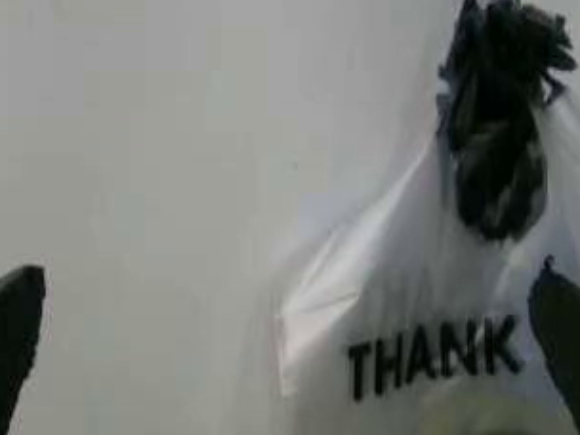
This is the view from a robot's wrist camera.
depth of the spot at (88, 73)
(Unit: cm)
40.1 centimetres.
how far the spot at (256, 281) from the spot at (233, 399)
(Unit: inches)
Just about 2.5 inches.
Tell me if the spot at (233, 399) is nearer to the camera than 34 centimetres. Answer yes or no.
No
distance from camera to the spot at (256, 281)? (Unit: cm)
Roughly 43.0 centimetres.
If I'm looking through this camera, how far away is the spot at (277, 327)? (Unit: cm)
Its depth is about 43.3 centimetres.
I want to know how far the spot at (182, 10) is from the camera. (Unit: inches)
16.4 inches from the camera.
